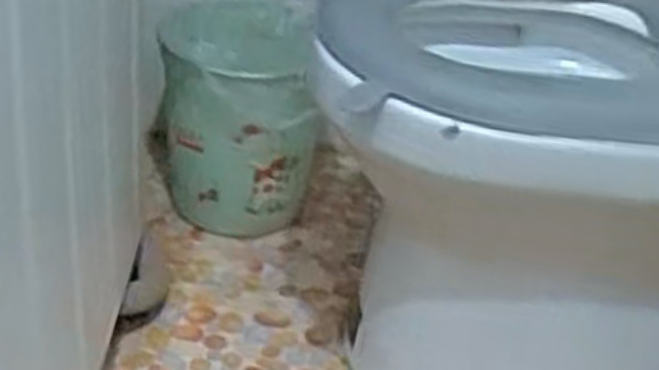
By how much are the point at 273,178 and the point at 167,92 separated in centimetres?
16.5

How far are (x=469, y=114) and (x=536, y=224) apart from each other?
14.5cm

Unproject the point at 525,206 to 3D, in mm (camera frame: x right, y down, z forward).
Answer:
(172, 18, 975)

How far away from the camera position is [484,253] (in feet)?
3.387

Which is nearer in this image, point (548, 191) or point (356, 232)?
point (548, 191)

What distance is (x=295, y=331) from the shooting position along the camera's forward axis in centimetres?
121.7

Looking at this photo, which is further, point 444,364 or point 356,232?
point 356,232

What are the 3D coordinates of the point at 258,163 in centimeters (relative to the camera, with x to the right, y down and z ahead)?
(-8.4, -2.5, 128.9)

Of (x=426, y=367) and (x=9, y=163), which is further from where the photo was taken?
(x=426, y=367)

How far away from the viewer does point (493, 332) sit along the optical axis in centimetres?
108.9

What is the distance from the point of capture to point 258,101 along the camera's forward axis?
4.047 ft

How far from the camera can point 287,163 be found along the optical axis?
50.69 inches

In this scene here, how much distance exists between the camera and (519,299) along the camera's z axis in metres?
1.062

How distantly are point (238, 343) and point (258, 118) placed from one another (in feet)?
0.839

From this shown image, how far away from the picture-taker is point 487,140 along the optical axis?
0.914m

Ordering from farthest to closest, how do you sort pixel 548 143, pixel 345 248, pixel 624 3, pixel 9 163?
pixel 345 248 → pixel 624 3 → pixel 548 143 → pixel 9 163

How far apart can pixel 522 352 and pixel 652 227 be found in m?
0.201

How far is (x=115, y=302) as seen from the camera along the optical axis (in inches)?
42.01

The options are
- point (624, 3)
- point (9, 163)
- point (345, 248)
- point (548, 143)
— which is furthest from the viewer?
point (345, 248)

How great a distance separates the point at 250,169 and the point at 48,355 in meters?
0.483

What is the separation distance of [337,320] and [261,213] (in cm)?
17.9

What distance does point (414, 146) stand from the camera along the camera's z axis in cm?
94.1

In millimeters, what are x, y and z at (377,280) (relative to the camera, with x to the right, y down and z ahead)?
(47, 95, 1098)
